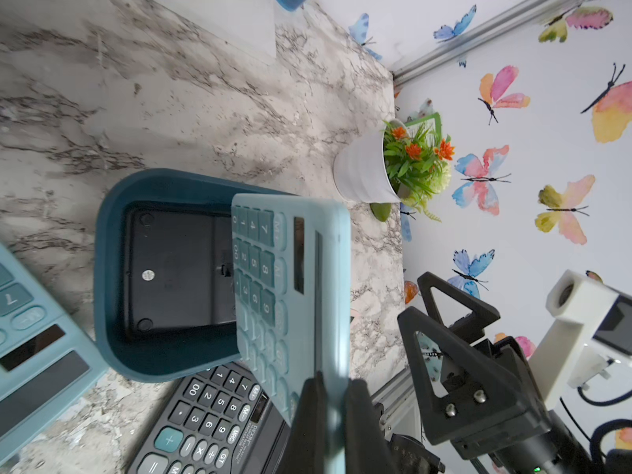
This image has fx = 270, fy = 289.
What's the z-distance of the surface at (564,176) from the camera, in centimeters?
It's roughly 49.8 cm from the lens.
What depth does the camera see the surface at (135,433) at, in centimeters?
Maybe 26.1 cm.
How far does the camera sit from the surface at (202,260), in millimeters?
It's roughly 283 mm from the lens.
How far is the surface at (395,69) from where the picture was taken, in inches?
I'd say 27.0 in.
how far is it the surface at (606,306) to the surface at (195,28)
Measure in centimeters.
44.5 cm or so.
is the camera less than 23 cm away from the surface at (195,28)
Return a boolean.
False
